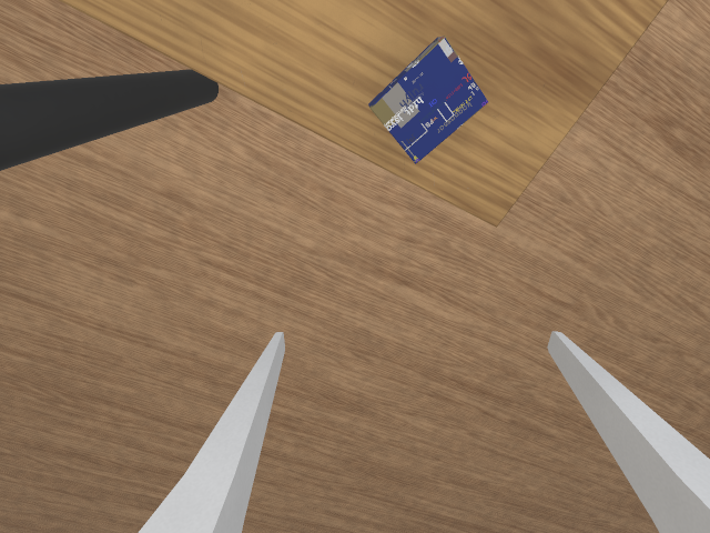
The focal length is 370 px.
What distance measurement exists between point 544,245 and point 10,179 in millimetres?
1821

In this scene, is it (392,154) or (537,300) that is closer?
(392,154)

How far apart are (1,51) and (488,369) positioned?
1988mm

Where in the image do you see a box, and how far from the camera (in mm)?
(428,100), 311 mm

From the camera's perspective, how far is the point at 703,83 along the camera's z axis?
3.523 feet

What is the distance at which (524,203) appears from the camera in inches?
49.27

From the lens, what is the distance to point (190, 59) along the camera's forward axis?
0.322 metres

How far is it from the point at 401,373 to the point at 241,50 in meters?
1.512

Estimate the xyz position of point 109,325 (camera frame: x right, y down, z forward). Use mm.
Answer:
(-999, 241, 1494)

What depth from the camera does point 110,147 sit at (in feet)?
3.763

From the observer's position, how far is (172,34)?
1.027 ft

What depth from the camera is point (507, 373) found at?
1648 mm

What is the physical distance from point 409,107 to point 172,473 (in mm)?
2346

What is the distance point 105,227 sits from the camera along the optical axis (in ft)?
4.199

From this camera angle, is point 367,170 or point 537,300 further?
point 537,300

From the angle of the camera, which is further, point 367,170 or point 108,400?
point 108,400

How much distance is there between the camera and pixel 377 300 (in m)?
1.444

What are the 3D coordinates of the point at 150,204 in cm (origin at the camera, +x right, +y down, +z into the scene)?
(-69.1, -20.8, 124.1)
